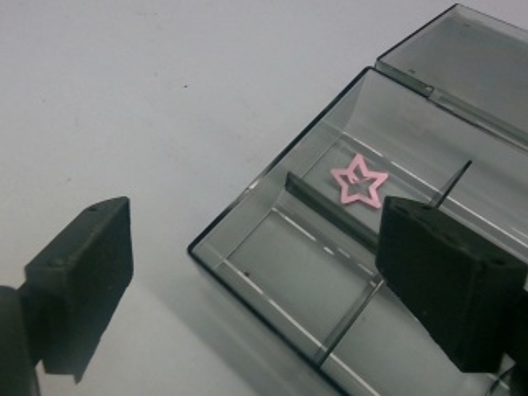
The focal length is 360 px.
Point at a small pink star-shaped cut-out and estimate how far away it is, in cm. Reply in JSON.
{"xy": [344, 175], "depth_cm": 19.3}
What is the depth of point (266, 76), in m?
0.236
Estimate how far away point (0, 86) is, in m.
0.246
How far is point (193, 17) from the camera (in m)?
0.268
